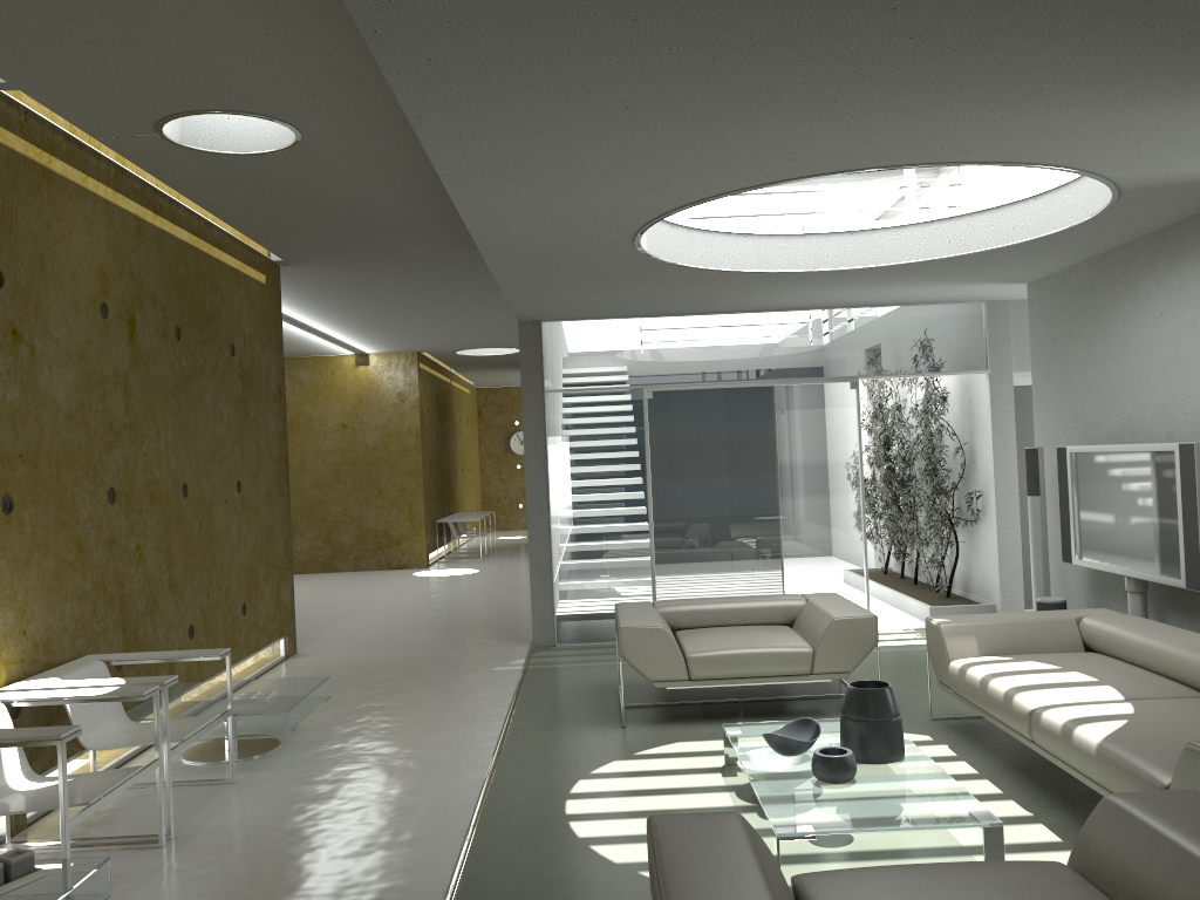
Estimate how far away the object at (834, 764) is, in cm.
415.6
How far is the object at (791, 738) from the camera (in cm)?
454.0
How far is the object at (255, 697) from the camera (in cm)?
566.9
